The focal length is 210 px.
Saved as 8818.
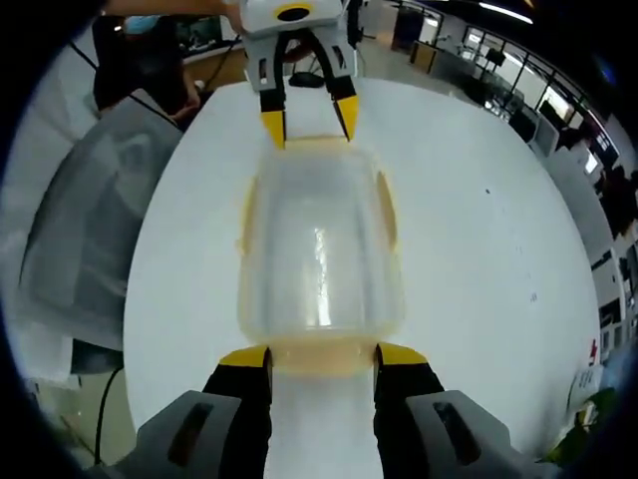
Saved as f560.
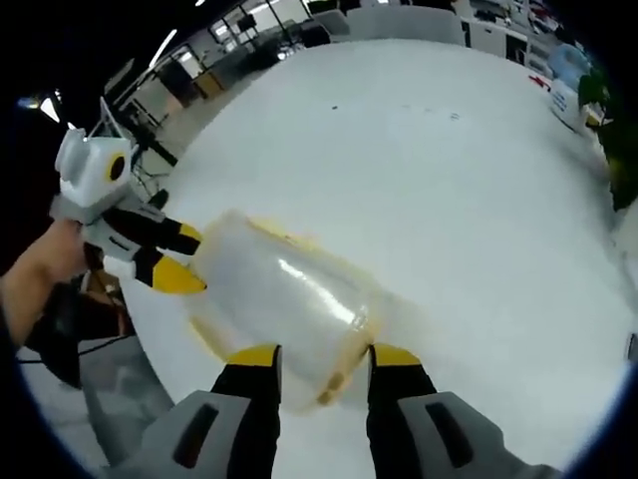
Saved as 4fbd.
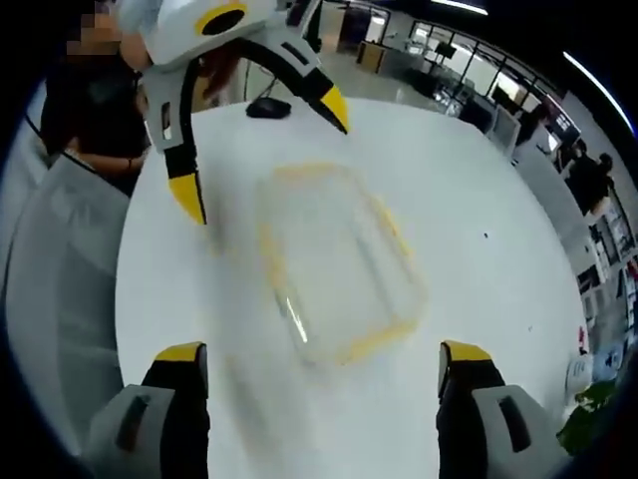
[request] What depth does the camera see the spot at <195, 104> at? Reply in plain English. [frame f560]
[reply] The depth of the spot at <195, 104> is 3504 mm.
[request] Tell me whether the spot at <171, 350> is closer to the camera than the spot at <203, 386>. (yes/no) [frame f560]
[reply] no
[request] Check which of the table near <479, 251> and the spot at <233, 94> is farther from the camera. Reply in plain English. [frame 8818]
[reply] Measured from the camera, the farther of the table near <479, 251> and the spot at <233, 94> is the spot at <233, 94>.
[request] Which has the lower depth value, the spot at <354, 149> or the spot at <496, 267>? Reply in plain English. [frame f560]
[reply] In the depth comparison of the spot at <354, 149> and the spot at <496, 267>, the closer one is the spot at <496, 267>.
